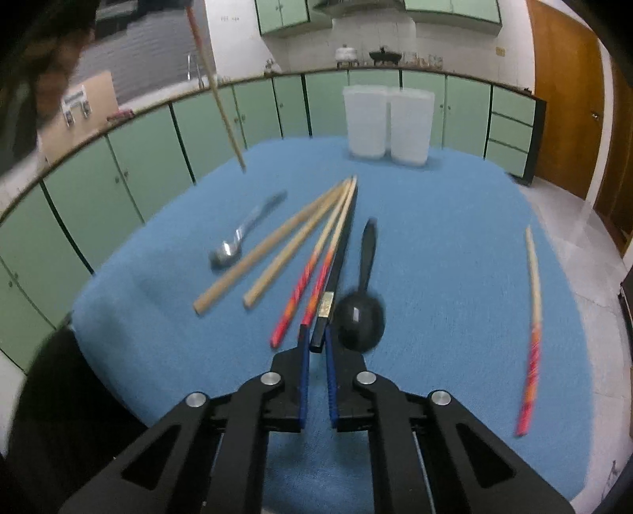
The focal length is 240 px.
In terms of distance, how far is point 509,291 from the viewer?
0.15m

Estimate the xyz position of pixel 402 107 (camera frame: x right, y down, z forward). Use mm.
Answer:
(137, -257, 305)

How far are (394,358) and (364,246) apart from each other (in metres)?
0.10

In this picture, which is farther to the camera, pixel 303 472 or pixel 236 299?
pixel 236 299

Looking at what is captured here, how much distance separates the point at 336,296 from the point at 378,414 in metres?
0.12

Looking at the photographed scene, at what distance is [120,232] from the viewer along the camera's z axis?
106.9 cm

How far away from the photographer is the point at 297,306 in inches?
6.66

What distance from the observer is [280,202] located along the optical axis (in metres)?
0.28

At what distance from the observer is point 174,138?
1.16 meters

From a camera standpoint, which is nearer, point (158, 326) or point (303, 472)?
point (303, 472)

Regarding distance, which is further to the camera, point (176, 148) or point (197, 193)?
point (176, 148)

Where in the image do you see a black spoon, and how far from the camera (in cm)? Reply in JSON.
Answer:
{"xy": [362, 312], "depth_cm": 13.9}

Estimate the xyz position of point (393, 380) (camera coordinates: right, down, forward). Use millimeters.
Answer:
(44, 63, 122)

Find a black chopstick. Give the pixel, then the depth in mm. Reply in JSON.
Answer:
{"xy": [336, 277], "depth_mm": 176}

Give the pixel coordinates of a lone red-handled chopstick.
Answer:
(536,316)

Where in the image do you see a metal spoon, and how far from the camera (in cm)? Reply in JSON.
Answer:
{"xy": [241, 237], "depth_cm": 23.9}

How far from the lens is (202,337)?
15.6cm

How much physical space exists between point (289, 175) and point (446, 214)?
23.0 centimetres

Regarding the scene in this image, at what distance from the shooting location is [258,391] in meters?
0.07

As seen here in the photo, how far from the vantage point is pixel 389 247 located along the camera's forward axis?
20.3 centimetres

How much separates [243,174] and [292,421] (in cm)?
39.8
